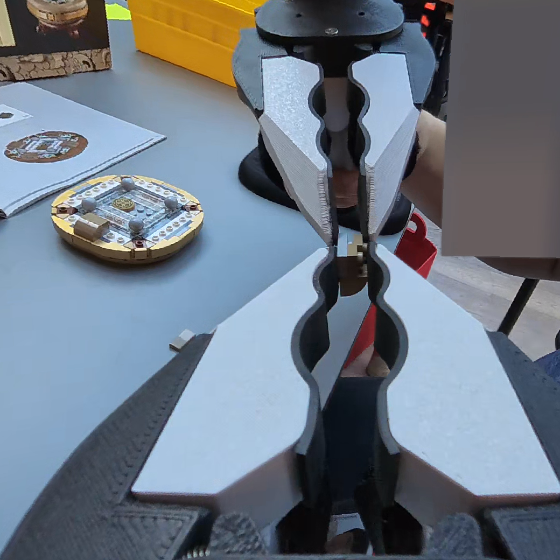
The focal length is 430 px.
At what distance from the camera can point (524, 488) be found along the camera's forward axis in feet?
0.191

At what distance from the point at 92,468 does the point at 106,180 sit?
356 mm

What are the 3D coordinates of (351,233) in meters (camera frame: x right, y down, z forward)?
(0.075, -0.045, 0.420)

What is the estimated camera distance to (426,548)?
5.4 centimetres

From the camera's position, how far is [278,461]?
6.9 centimetres

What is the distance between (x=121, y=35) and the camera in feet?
2.441

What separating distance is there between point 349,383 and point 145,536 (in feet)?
0.806

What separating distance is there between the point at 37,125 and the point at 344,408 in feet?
1.348

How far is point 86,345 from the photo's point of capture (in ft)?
0.934

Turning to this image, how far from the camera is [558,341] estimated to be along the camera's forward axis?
1.421ft

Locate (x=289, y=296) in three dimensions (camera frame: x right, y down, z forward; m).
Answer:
(0.004, 0.004, 0.109)

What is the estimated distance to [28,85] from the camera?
21.29 inches

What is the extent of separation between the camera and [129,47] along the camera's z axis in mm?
714

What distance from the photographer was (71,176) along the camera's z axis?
41.7 centimetres

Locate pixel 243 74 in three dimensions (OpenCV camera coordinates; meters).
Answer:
(-0.013, -0.088, 0.195)
